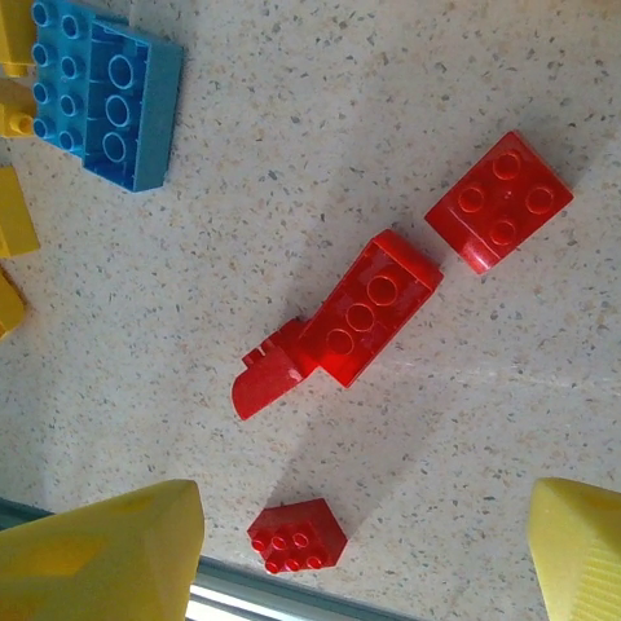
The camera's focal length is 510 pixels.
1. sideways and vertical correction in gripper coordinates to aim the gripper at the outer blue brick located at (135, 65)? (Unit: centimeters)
It's 9.3 centimeters to the left and 7.3 centimeters up.
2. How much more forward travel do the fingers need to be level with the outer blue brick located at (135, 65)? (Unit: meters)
Something like 0.163 meters.
